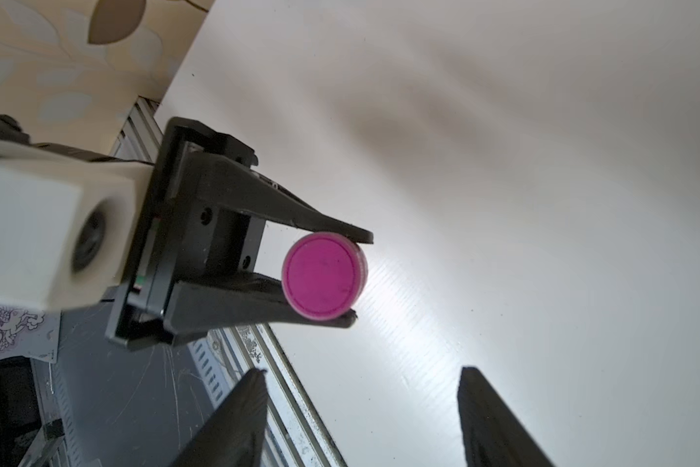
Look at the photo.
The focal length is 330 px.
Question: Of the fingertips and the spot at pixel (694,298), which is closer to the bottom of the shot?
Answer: The fingertips.

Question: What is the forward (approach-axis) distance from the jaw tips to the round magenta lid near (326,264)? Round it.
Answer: 6 centimetres.

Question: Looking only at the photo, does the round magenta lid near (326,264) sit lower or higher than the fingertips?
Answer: Higher.

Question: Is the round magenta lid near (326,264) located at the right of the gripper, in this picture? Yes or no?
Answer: No.

